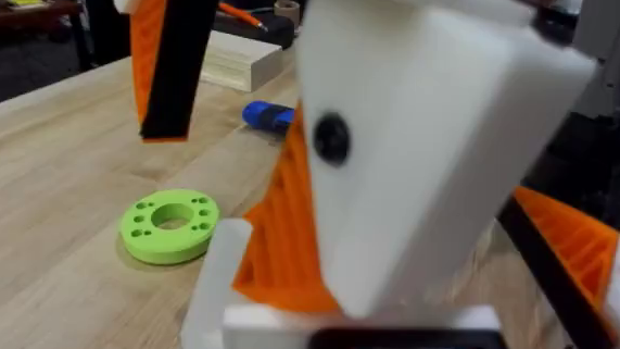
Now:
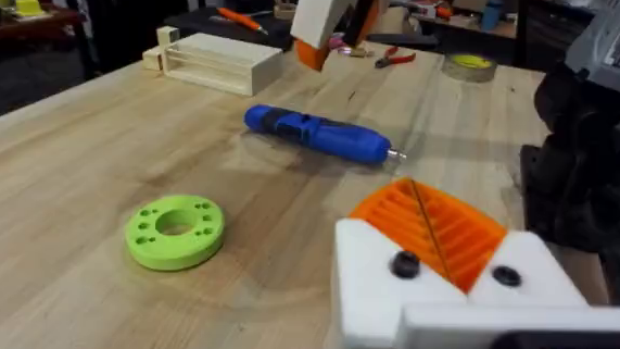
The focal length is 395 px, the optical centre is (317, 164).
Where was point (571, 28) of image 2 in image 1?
[566, 36]
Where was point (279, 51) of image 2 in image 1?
[279, 48]
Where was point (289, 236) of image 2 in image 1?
hidden
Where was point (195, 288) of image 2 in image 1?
[190, 283]
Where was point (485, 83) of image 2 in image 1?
hidden
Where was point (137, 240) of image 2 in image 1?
[132, 233]
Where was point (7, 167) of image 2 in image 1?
[1, 156]
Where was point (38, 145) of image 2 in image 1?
[33, 134]
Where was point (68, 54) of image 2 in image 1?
[64, 45]
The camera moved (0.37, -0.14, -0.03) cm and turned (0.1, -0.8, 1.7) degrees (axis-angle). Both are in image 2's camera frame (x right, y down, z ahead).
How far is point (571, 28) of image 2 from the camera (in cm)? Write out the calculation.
Same point in image 1: (566, 36)
Lens distortion: small
With the camera's turn undone = (566, 36) rotated by (-0.1, 0.8, -1.7) degrees = (570, 28)
Parallax in x = 570 − 571 = -1 px, too small to triangulate
Depth ≈ 124.7 cm
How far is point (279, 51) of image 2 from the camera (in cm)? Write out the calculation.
Same point in image 1: (279, 48)
Lens distortion: small
With the camera's turn undone = (279, 48) rotated by (-0.1, 0.8, -1.7) degrees = (281, 50)
Parallax in x = 281 − 279 = 2 px, too small to triangulate
Depth ≈ 72.0 cm
